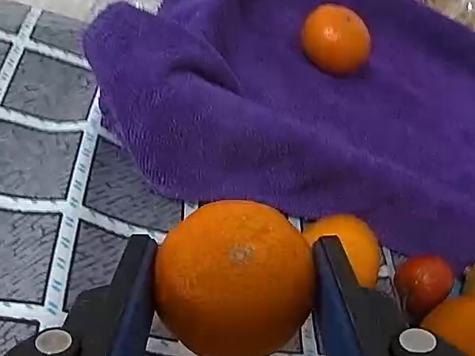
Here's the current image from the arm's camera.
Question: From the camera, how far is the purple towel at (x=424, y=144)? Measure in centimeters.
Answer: 25.6

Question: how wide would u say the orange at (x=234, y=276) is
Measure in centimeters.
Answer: 3.6

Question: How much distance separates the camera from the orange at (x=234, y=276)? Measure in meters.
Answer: 0.098

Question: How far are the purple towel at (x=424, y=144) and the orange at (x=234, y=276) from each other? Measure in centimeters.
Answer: 19.1

